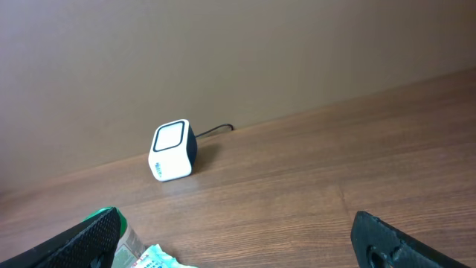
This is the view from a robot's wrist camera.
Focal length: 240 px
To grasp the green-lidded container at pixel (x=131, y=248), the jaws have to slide left.
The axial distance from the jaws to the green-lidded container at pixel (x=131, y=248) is 6 inches.
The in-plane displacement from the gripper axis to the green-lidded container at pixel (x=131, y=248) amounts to 5 inches left and 8 inches down.
